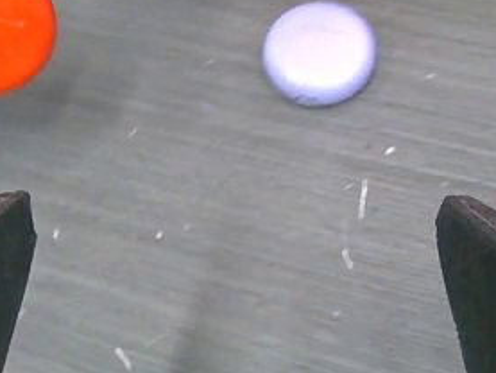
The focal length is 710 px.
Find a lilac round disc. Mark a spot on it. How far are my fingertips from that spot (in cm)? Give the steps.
Where the fingertips would meet: pixel (232, 211), depth ≈ 14.9 cm
Lilac round disc: pixel (321, 45), depth ≈ 30.3 cm
Forward = object depth - fingertip depth = 30.3 - 14.9 = 15.4 cm
Right of the fingertips ≈ 3.6 cm
Down from the fingertips ≈ -5.2 cm
Straight-line distance = √(forward² + right² + down²) = √(15.4² + 3.6² + (-5.2)²) = 16.6 cm
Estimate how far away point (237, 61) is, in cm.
32.8
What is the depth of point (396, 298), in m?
0.269
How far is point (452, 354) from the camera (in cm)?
25.7
